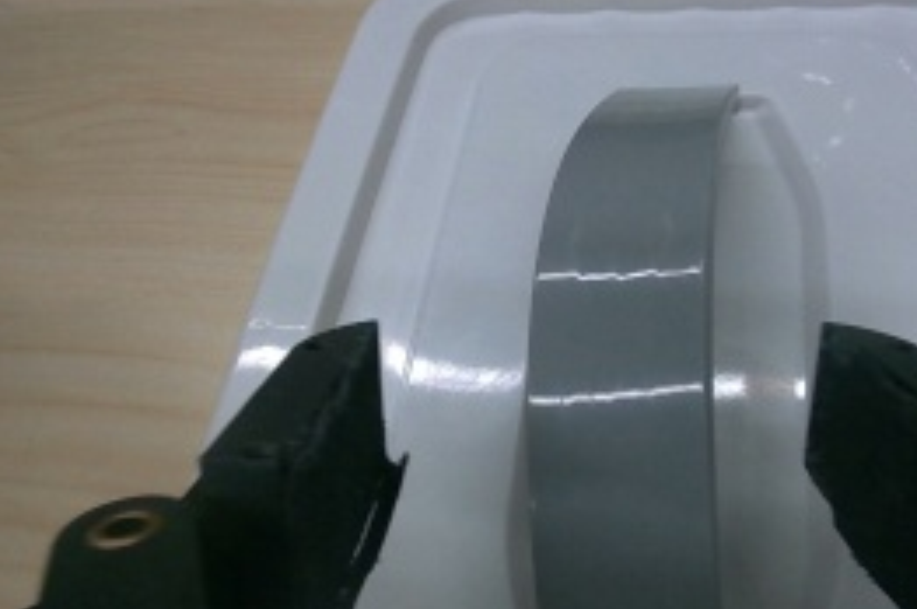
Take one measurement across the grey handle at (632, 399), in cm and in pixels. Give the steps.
Actual span ≈ 2.4 cm
Edge pixels: (526, 398), (711, 401)
Span in pixels = √((711 - 526)² + (401 - 398)²) = 185 px
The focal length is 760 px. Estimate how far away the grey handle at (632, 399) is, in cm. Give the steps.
Distance = focal length × actual span / span in pixels = 760 × 2.4 / 185 = 9.9 cm
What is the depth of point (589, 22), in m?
0.20
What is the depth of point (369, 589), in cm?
13.5
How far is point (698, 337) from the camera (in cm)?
9.9
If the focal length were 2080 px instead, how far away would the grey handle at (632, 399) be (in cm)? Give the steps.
Distance = focal length × actual span / span in pixels = 2080 × 2.4 / 185 = 27.0 cm
